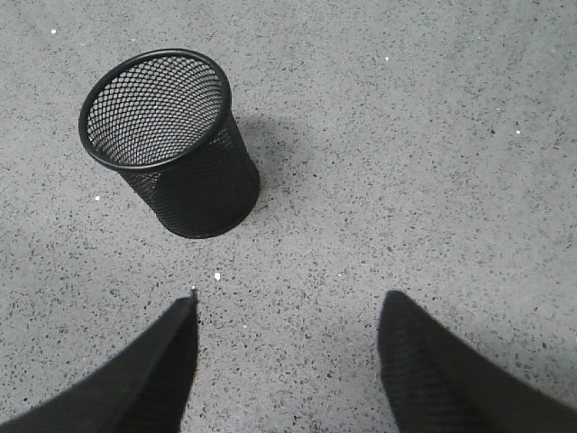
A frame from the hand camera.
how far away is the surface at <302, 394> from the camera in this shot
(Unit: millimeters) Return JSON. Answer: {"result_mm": 258}
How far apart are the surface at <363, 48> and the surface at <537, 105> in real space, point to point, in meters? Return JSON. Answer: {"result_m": 0.146}
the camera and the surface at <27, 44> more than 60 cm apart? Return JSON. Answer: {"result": false}
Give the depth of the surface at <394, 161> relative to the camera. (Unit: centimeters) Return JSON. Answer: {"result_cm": 32.5}
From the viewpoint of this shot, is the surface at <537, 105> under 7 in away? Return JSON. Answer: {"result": false}
